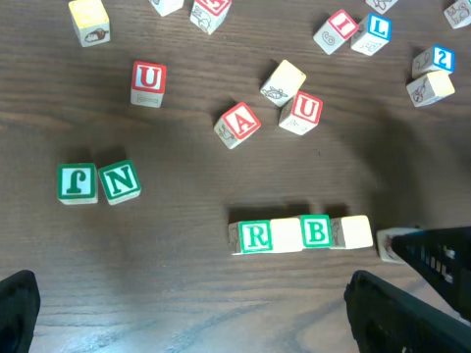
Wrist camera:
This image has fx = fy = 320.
Operator: One statement says the green cube at (77, 179) is right of the image centre; another says it is left. Which should be accepted, the second or the first? Answer in JSON.
Robot: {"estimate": "the second"}
Operator: If the green cube at (77, 179) slid sideways at a constant speed, which way, left or right, would get it out of the photo later? Answer in JSON.
Robot: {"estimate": "right"}
